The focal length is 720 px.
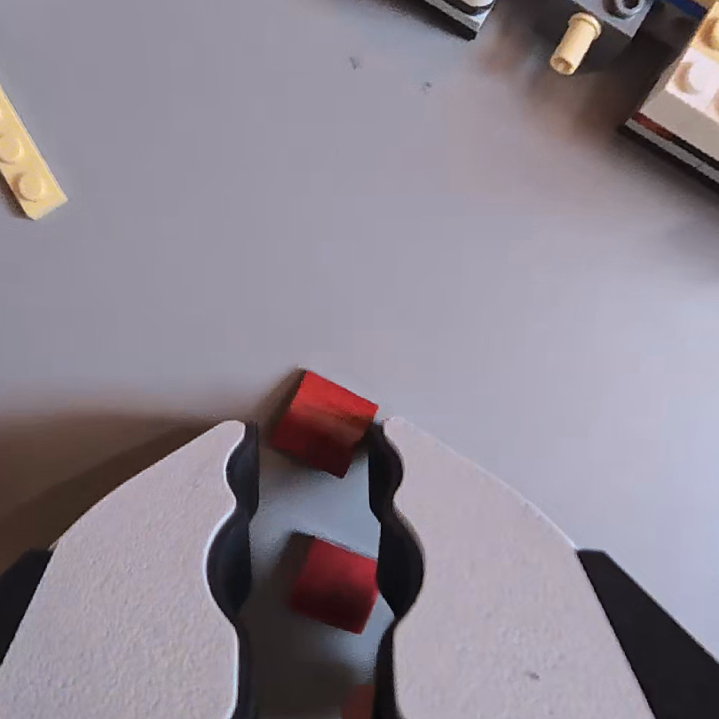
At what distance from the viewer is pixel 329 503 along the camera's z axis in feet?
0.477

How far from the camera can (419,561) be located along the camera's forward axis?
91 mm

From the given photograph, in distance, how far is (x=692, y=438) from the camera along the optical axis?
0.149 metres

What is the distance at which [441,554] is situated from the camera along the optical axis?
0.091 m

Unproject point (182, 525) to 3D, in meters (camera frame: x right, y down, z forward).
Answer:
(-0.025, 0.025, 0.095)

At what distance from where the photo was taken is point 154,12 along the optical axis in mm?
149

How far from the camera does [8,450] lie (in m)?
0.143

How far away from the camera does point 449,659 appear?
0.075 metres

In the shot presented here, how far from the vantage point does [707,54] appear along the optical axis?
13.3 cm

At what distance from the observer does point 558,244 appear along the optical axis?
15.0cm
